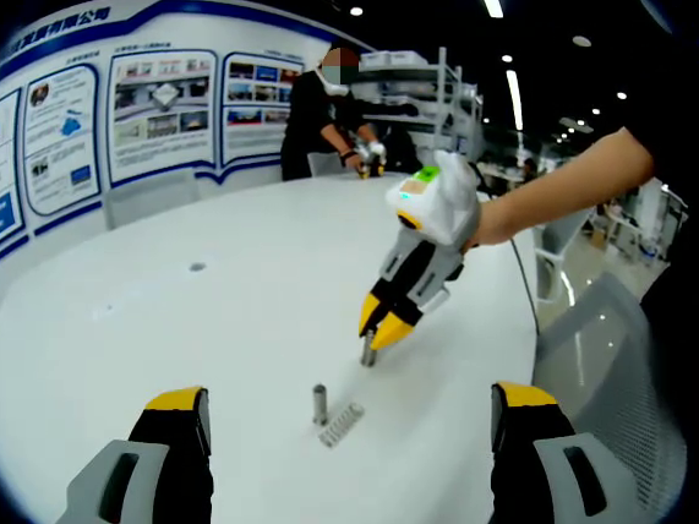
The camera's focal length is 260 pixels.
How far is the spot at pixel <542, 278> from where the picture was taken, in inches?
40.6

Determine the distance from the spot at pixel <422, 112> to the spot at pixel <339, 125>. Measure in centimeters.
132.1

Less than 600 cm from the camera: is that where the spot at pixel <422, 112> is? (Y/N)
Y.

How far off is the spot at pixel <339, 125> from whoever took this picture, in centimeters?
143.5

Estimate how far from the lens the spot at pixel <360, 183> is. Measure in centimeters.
133.6

